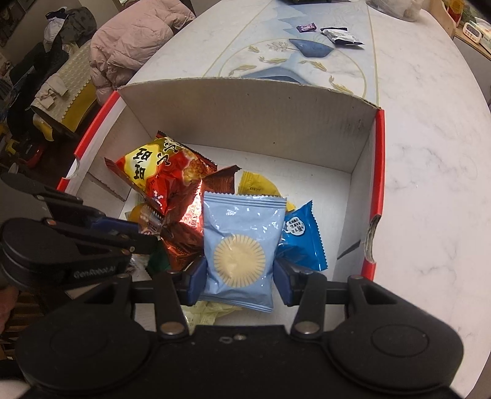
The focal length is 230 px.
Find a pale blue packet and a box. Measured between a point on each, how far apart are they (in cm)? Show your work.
Pale blue packet: at (242, 227), depth ≈ 14.9 cm
Box: at (316, 141), depth ≈ 21.5 cm
Gap in the image plane ≈ 10.9 cm
Depth gap = 21.5 − 14.9 = 6.6 cm
Distance = √(gap in the image plane² + depth gap²) = √(10.9² + 6.6²) = 12.7 cm
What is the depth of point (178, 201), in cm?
19.5
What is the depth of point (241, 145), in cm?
26.4
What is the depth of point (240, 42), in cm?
38.0
